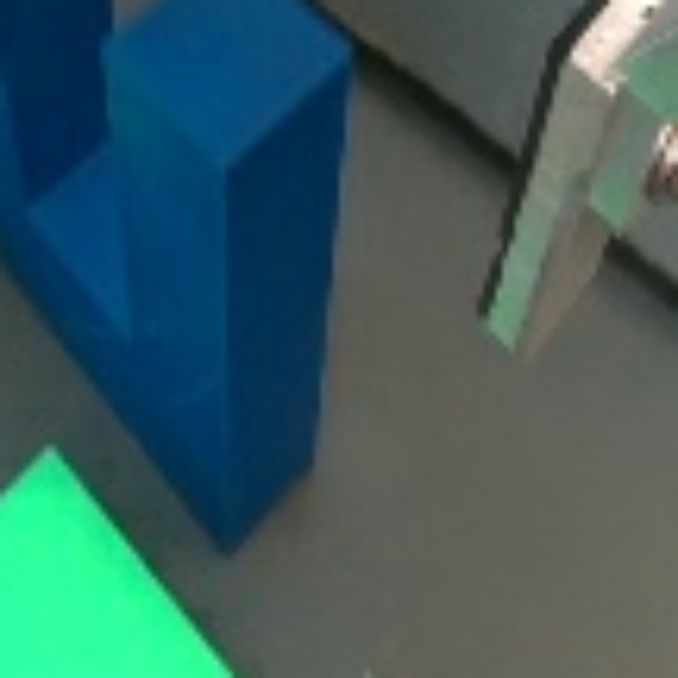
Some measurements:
- nearest pick (the spot at pixel (222, 59), the spot at pixel (84, 216)): the spot at pixel (222, 59)
- more remote of the spot at pixel (593, 630) and the spot at pixel (574, 134): the spot at pixel (593, 630)
- the spot at pixel (254, 379) camera range: 19.4 cm
- depth at the spot at pixel (134, 373): 22.0 cm
- the spot at pixel (442, 599) camera distance: 23.0 cm
- Euclidean the spot at pixel (84, 216)–the spot at pixel (593, 630): 13.6 cm
- true distance the spot at pixel (442, 599) to the spot at pixel (254, 379): 6.6 cm
